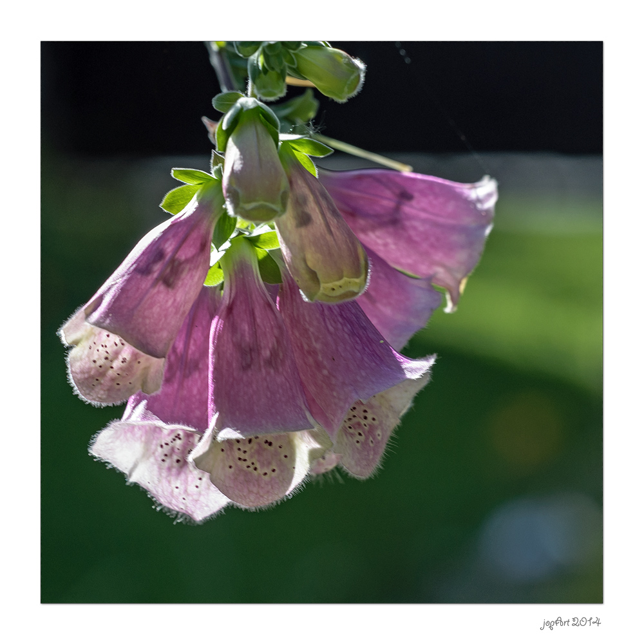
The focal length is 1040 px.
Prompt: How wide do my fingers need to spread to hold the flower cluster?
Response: 7 centimeters

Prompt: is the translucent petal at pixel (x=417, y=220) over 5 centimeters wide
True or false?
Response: false

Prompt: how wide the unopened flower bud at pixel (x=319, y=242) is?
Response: 1 centimeter

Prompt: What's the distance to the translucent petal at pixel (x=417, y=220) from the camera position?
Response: 21 centimeters

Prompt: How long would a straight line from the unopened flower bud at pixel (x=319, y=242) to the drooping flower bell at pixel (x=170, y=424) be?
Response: 4 centimeters

